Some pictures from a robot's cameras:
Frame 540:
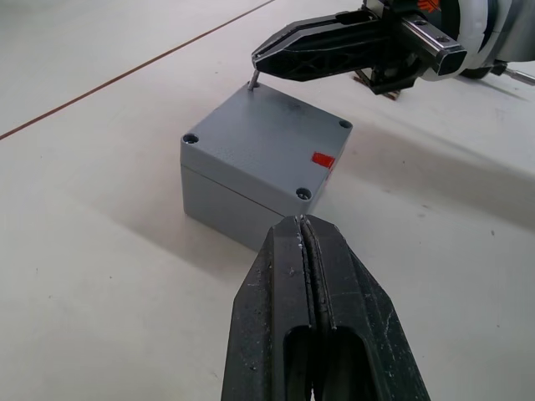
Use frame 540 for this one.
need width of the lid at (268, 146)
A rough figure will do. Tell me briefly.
Close to 72 mm.
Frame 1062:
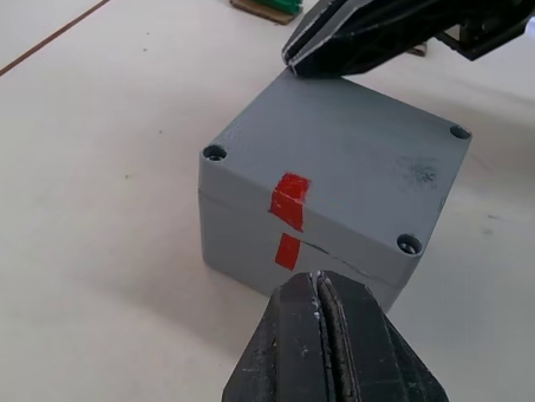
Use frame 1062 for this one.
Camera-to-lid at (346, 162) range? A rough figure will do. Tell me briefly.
Roughly 155 mm from the viewpoint.
